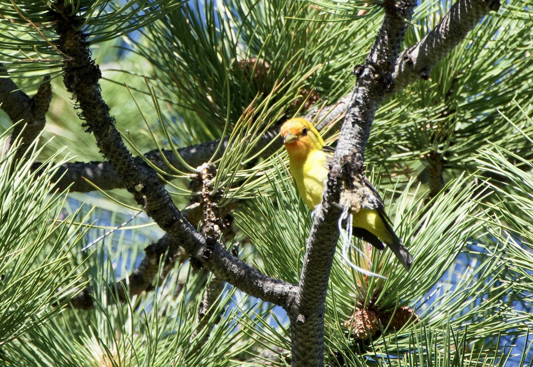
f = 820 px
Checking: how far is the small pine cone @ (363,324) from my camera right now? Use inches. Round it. 27 in
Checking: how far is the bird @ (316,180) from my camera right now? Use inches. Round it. 29 in
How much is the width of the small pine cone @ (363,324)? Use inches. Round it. 1 in
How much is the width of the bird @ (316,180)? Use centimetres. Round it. 6 cm
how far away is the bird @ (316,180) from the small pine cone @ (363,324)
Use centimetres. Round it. 14 cm
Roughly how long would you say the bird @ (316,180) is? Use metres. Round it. 0.17 m
